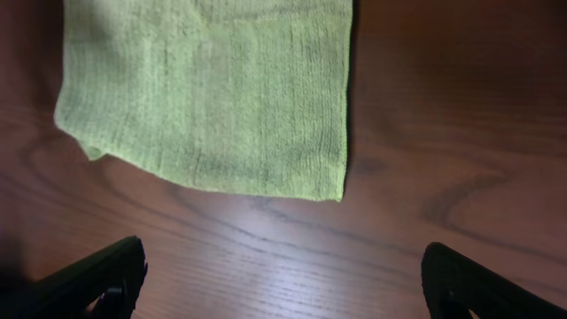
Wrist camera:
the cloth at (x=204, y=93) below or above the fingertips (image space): above
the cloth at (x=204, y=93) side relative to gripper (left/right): left
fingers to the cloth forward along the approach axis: 194 millimeters
